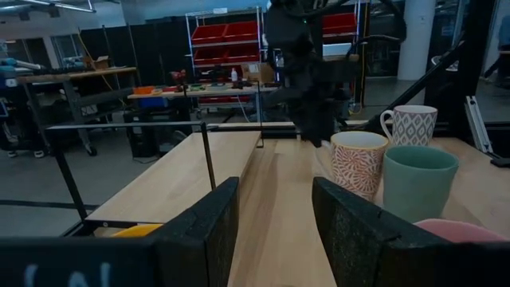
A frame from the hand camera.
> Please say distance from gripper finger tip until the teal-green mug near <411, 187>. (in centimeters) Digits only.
29.6
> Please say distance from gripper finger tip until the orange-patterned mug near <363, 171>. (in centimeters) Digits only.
31.7
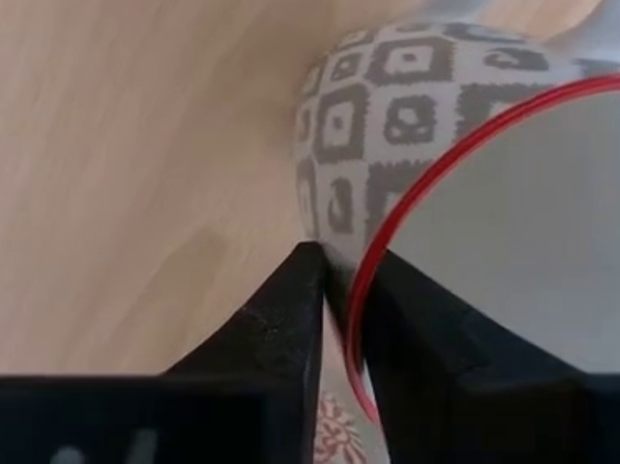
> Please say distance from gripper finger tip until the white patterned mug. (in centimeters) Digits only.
5.4
